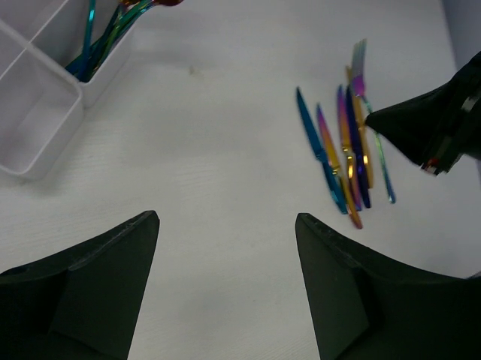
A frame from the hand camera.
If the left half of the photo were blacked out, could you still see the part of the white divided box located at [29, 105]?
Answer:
No
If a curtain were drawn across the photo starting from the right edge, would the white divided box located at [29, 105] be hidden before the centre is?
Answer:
No
